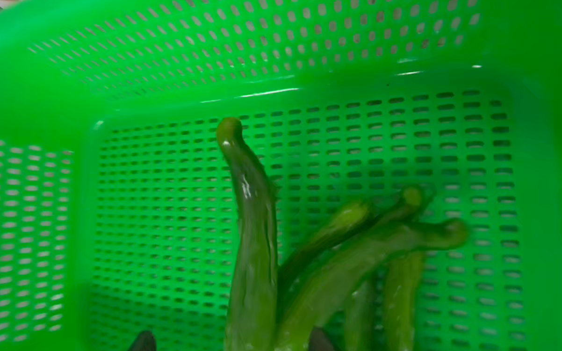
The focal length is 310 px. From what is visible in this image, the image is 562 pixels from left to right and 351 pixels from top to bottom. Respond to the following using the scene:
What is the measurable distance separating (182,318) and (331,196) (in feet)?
0.42

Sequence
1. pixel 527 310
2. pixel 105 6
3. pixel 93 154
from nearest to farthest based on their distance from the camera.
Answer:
pixel 105 6, pixel 527 310, pixel 93 154

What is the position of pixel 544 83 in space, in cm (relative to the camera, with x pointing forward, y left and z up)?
(16.7, -12.1, 4.0)

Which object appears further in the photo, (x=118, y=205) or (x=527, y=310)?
(x=118, y=205)

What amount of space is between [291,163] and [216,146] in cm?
5.5

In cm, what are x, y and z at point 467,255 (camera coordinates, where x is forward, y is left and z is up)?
(17.3, -9.0, -3.7)

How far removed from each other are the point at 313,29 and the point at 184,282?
0.556 ft

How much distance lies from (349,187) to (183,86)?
125mm

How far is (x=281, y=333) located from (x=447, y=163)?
117 millimetres

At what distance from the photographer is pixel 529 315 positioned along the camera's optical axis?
0.17 metres

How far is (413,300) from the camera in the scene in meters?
0.17

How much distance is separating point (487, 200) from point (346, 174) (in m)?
0.07

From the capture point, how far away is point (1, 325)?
191 millimetres

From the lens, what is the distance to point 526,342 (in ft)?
0.54

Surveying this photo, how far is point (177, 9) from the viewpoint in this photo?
148 millimetres

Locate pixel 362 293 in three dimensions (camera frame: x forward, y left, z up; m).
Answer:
(0.168, -0.039, -0.055)

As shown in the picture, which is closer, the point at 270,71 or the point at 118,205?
the point at 270,71

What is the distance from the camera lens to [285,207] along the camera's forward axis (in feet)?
0.65

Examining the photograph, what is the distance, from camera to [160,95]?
8.60 inches

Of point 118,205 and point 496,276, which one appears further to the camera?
point 118,205

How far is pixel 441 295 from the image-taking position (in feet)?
0.57

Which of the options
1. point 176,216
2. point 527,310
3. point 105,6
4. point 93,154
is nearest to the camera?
point 105,6

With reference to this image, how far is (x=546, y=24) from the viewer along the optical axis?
15.2 centimetres
